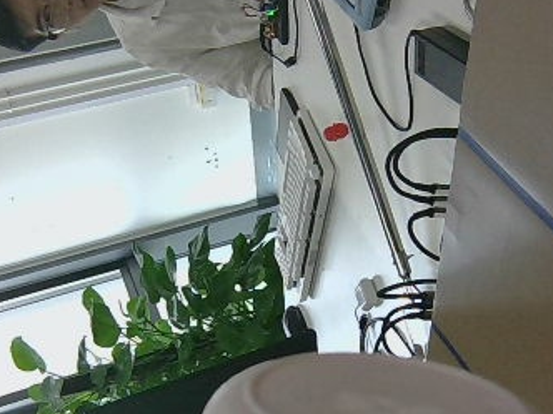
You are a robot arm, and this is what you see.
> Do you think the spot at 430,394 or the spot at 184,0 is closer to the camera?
The spot at 430,394.
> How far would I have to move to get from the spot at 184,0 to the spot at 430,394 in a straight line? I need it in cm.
151.6 cm.
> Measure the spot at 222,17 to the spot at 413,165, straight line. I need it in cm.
77.7 cm.
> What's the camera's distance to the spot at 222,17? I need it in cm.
158.1 cm.
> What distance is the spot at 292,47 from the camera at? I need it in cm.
123.5 cm.
